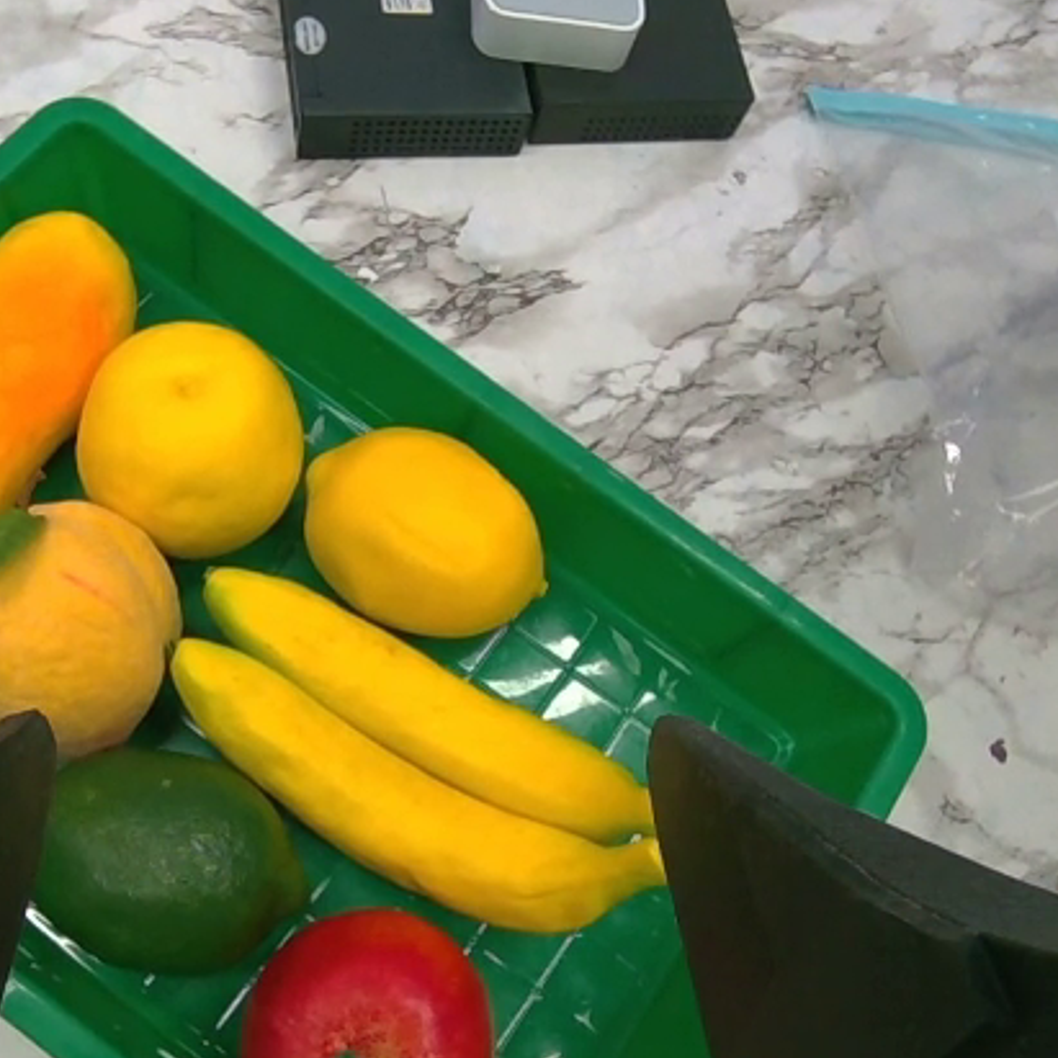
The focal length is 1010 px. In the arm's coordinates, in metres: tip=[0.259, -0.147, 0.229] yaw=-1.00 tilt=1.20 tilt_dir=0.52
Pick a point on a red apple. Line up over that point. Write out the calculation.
Red apple: at (364, 1046)
Spot straight below the gripper: (297, 849)
Offset right in the picture ~ 0.018 m
Offset up in the picture ~ -0.053 m
Picture right, in the arm's axes = (cos(yaw), sin(yaw)) = (cos(-1.00), sin(-1.00)) = (0.540, -0.841)
Picture up, in the arm's axes = (-sin(yaw), cos(yaw)) = (0.841, 0.540)
Move = offset right * picture right + offset up * picture up = 0.018 * (0.540, -0.841) + (-0.053) * (0.841, 0.540) = (-0.035, -0.044) m
New position = tip + move = (0.259, -0.147) + (-0.035, -0.044) = (0.224, -0.191) m
Length of the move = sqrt((-0.035)**2 + (-0.044)**2) = 0.056 m
Lined up before moving (within 0.02 m)? 0.056 >= 0.02, so no
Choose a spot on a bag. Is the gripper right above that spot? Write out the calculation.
Bag: at (1056, 420)
Spot straight below the gripper: (297, 849)
Offset right in the picture ~ 0.335 m
Offset up in the picture ~ 0.194 m
Picture right, in the arm's axes = (cos(yaw), sin(yaw)) = (cos(-1.00), sin(-1.00)) = (0.540, -0.841)
Picture up, in the arm's axes = (-sin(yaw), cos(yaw)) = (0.841, 0.540)
Move = offset right * picture right + offset up * picture up = 0.335 * (0.540, -0.841) + 0.194 * (0.841, 0.540) = (0.344, -0.177) m
New position = tip + move = (0.259, -0.147) + (0.344, -0.177) = (0.603, -0.324) m
Length of the move = sqrt(0.344**2 + (-0.177)**2) = 0.387 m
Lined up (within 0.02 m)? 0.387 >= 0.02, so no
